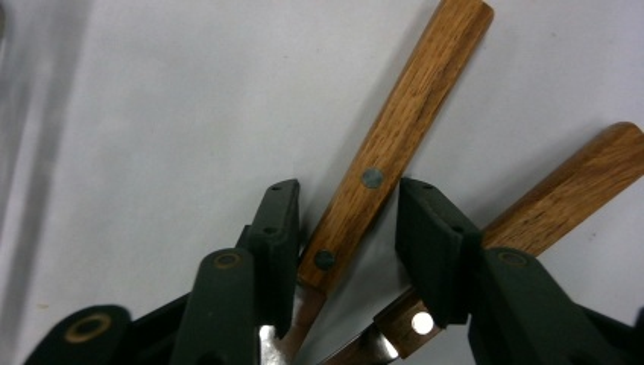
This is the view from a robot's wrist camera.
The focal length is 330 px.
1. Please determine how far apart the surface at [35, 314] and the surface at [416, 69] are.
149 mm.
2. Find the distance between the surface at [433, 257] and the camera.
74 mm.
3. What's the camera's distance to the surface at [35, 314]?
113 mm.
